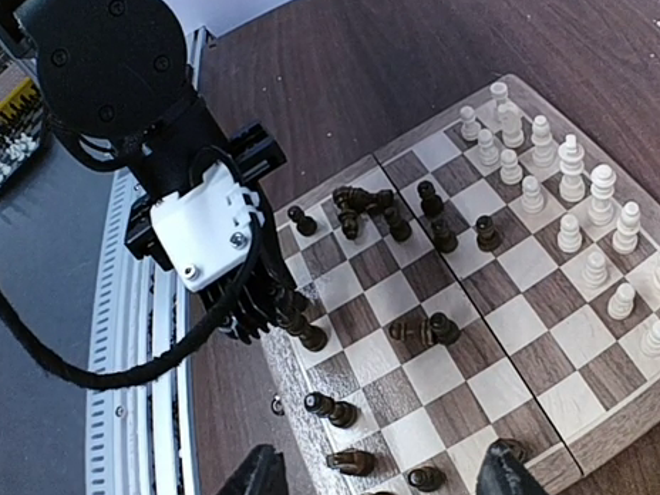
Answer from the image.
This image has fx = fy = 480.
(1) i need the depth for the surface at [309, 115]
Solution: approximately 494 millimeters
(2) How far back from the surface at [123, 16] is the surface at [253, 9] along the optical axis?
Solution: approximately 557 millimeters
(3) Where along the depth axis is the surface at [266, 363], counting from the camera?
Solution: approximately 364 millimeters
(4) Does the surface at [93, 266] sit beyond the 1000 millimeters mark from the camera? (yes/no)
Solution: no
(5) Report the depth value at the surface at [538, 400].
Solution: approximately 247 millimeters
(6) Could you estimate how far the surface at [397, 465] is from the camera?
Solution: approximately 263 millimeters
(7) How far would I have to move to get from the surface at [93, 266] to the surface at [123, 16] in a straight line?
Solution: approximately 437 millimeters
